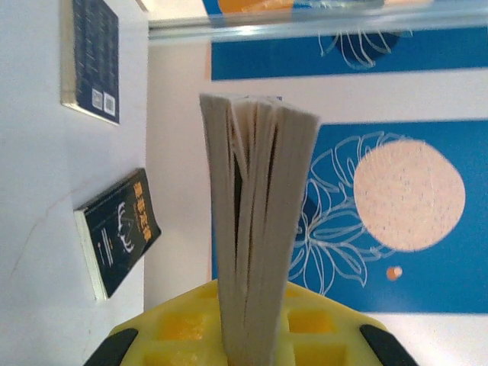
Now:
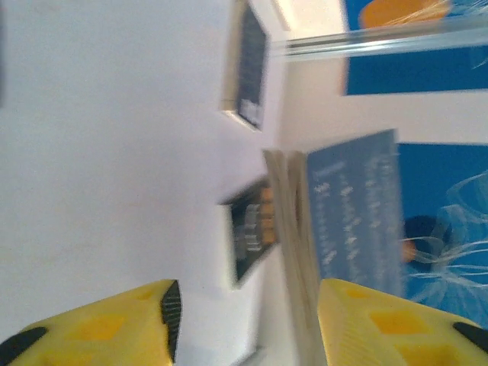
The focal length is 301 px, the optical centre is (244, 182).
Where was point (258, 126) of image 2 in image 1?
[113, 118]
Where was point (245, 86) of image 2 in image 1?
[89, 74]
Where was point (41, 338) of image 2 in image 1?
on the gripper
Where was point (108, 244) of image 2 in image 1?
out of view
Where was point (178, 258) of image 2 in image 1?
[16, 284]
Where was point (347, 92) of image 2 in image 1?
[214, 78]
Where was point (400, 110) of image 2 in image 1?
[262, 96]
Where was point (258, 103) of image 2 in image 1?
[109, 92]
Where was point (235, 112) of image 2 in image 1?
[79, 104]
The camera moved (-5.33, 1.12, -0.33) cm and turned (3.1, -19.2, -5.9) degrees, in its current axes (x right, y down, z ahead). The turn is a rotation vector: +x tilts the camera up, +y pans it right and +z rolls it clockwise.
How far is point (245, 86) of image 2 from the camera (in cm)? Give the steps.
In image 1: (89, 74)
Lens distortion: small
With the camera's turn undone = (89, 74) rotated by (-3.1, 19.2, 5.9) degrees = (212, 93)
Parallax in x = 212 - 245 = -33 px
Pixels from centre = 212 - 244 = -32 px
Depth = (focal length · move right - pixels from centre · move ahead) / parallax = (301 · (-5.33) - (-32) · (-0.33)) / (-33) = (-1604.33 - 10.56) / (-33) = -1614.89 / (-33) = 48.9 cm
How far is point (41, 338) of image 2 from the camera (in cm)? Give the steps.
In image 1: it moves with the camera, so can't triangulate
Estimated depth ≈ 6.1 cm
